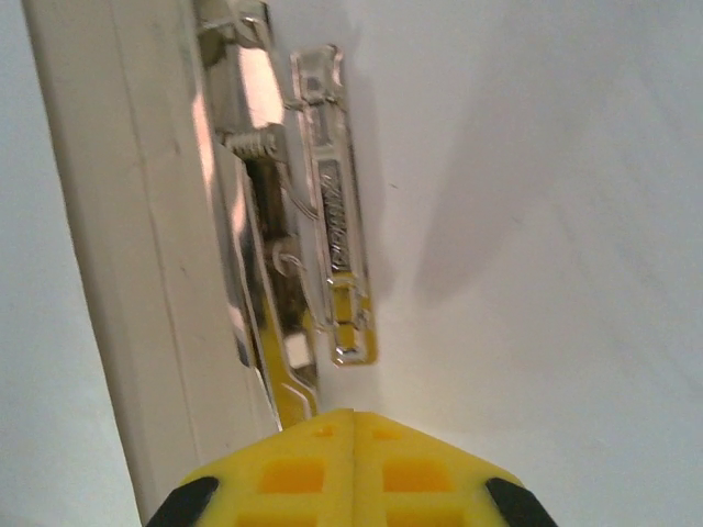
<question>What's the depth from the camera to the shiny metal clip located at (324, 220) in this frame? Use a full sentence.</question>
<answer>The shiny metal clip located at (324, 220) is at a depth of 0.099m.</answer>
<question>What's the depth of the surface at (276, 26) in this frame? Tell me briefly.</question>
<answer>The surface at (276, 26) is at a depth of 0.093m.</answer>
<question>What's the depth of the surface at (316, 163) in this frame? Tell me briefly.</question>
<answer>The surface at (316, 163) is at a depth of 0.097m.</answer>
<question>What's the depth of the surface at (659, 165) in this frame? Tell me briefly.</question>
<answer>The surface at (659, 165) is at a depth of 0.089m.</answer>
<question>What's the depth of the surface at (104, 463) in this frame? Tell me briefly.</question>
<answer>The surface at (104, 463) is at a depth of 0.121m.</answer>
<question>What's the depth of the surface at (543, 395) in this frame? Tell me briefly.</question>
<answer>The surface at (543, 395) is at a depth of 0.101m.</answer>
